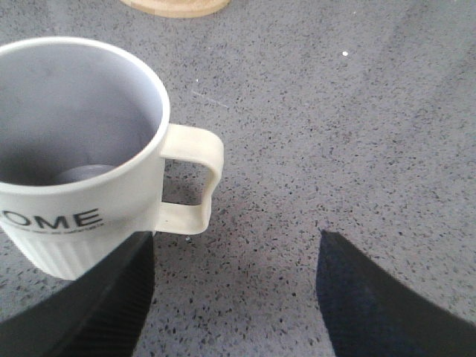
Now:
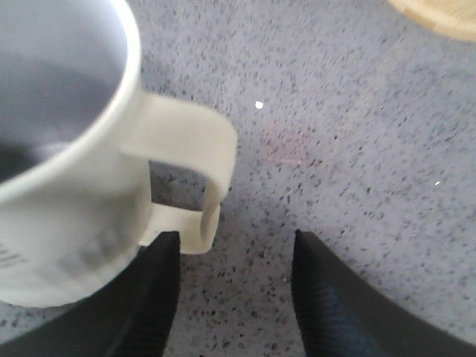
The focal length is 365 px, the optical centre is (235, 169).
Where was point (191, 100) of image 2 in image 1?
out of view
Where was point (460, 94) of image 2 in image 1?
[174, 55]
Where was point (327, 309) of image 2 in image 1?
on the gripper
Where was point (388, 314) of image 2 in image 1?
on the gripper
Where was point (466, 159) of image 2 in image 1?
[175, 96]
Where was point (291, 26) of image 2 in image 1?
[35, 29]
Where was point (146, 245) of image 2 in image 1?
on the gripper
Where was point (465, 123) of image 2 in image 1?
[177, 73]
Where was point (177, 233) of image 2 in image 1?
on the gripper
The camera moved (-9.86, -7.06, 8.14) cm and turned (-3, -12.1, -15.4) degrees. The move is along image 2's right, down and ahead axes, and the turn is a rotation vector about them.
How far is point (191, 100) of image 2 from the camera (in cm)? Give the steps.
Same point in image 1: out of view, so can't triangulate
Depth ≈ 20.4 cm
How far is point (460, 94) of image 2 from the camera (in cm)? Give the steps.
Same point in image 1: (174, 55)
Lens distortion: small
With the camera's turn undone = (174, 55) rotated by (3, 12.1, 15.4) degrees = (286, 32)
Disparity in x = 286 − 460 = -174 px
Pixels from centre = 286 − 235 = 51 px
Depth = (focal length × move right − pixels from centre × move ahead) / disparity = (365 × (-9.86) − 51 × 8.14) / (-174) = (-3598.9 − 415.14) / (-174) = -4014.04 / (-174) = 23.1 cm
